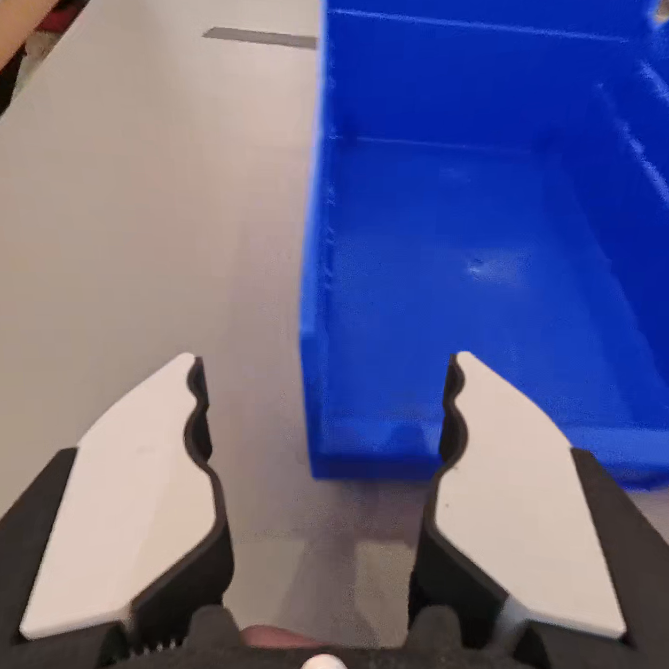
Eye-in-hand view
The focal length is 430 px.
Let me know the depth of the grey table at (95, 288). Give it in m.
0.247
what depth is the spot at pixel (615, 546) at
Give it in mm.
65
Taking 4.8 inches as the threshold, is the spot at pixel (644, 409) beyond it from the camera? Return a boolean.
true
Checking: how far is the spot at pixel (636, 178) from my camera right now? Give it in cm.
27.9
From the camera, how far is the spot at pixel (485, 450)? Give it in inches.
3.3
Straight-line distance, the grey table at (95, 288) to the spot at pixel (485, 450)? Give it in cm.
23.6
